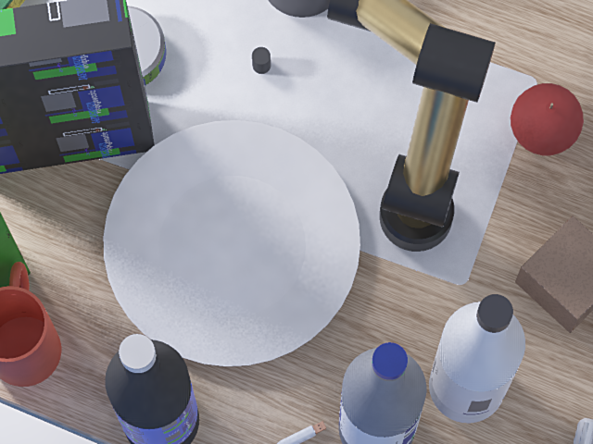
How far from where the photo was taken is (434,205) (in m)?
1.891

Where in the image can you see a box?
(562,275)

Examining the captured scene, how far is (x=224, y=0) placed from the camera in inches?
81.73

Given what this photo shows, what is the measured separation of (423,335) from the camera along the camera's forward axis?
197.0cm

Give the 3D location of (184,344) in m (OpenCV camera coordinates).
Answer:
(-0.111, 0.122, 1.950)

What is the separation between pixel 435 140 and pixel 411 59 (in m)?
0.081

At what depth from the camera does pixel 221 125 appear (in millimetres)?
2015

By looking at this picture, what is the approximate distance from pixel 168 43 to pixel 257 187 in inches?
7.36

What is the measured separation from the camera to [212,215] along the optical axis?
6.570 feet

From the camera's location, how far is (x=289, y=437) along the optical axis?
192.7 centimetres

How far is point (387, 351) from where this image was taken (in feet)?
5.434

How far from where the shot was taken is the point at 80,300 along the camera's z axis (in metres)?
1.981

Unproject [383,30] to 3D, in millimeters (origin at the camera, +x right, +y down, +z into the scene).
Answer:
(81, -179, 1833)

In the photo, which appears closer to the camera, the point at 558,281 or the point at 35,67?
the point at 35,67

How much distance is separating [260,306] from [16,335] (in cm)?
24.7

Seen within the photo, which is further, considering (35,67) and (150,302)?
(150,302)

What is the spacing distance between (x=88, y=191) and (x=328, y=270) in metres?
0.262

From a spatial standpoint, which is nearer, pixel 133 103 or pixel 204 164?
pixel 133 103
